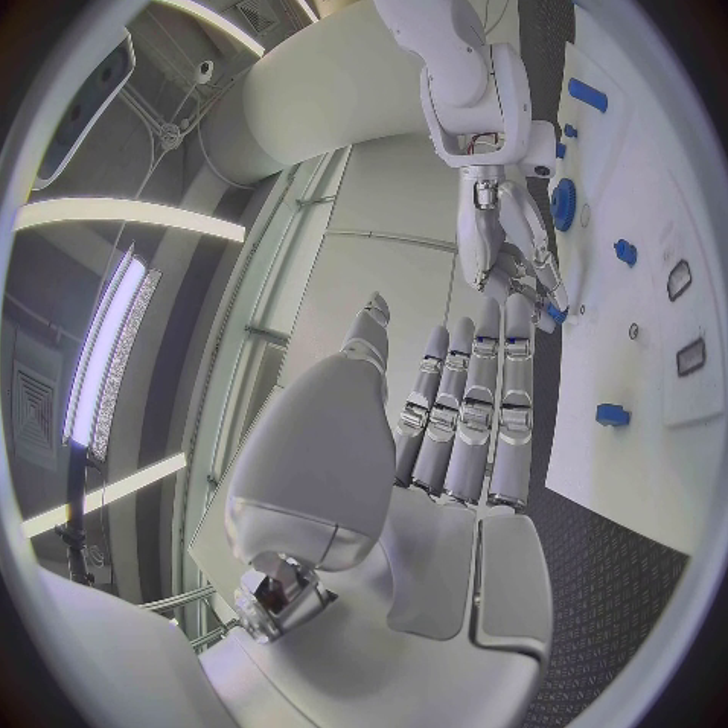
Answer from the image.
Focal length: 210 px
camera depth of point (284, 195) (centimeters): 187.6
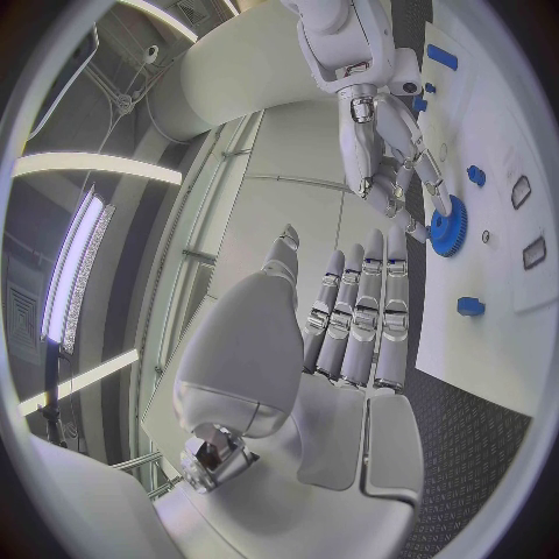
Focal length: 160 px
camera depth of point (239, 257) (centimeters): 119.0
